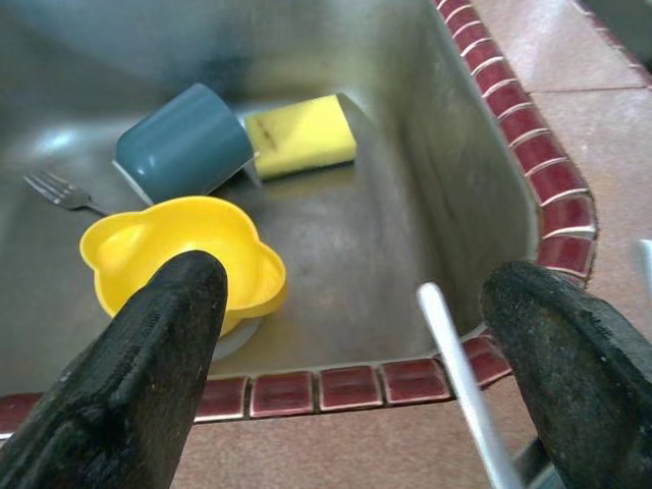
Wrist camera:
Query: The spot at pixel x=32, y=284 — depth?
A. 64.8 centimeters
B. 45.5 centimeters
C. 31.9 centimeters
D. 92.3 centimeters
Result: C.
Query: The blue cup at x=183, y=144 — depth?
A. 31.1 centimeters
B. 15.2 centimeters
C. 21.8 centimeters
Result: A.
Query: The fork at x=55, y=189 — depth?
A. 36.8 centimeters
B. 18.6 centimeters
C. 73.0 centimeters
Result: A.
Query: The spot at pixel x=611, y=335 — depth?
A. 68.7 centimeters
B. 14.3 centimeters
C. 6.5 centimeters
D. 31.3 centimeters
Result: C.
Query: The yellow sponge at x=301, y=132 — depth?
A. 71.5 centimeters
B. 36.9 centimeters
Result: B.
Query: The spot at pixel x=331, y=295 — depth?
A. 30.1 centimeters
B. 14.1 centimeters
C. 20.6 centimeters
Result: A.
